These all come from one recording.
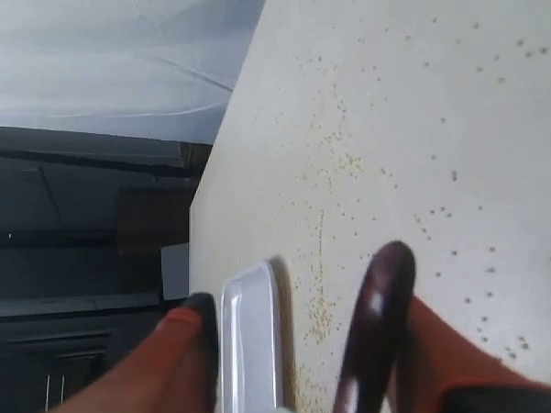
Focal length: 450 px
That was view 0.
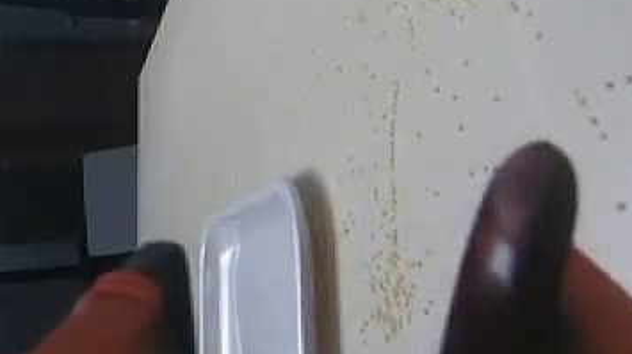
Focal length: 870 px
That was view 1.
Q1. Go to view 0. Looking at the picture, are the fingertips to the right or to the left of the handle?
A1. left

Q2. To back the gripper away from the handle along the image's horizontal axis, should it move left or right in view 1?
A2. left

